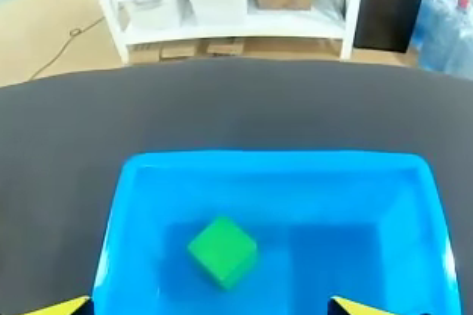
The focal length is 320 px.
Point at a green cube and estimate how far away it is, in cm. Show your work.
Position in the image: (223, 247)
Edges: (206, 269), (244, 232)
Size in pixels = sqrt((244 - 206)^2 + (269 - 232)^2) = 53 px
True size: about 3.1 cm
Distance = focal length * true size / size in pixels = 320 * 3.1 / 53 = 18.7 cm
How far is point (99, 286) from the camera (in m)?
0.14
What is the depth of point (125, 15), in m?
1.30
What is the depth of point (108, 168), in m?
0.26
